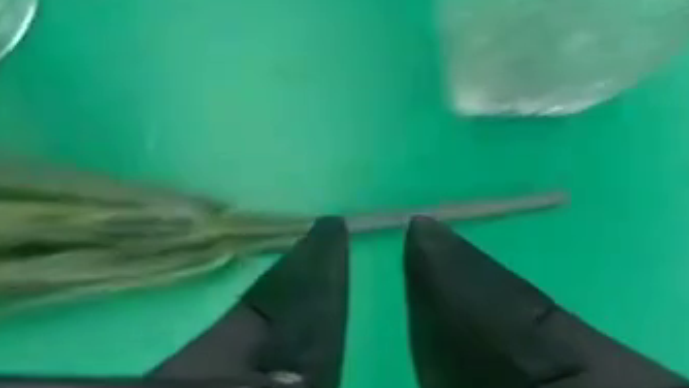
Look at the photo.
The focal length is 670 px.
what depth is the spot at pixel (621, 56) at about 179 millimeters
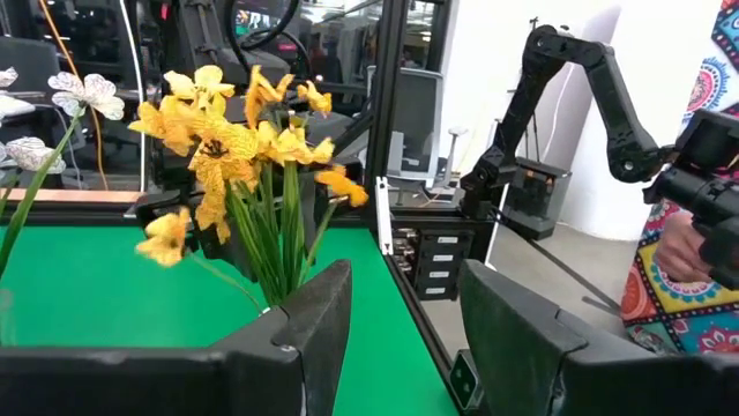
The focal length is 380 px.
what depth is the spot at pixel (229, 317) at about 469 millimeters
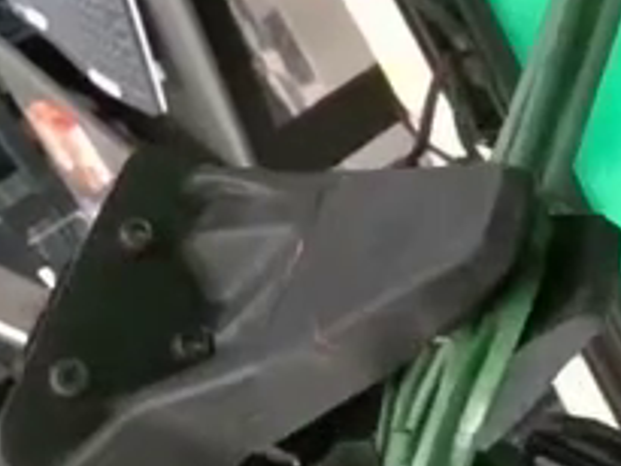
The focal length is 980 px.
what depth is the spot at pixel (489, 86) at about 619 millimeters
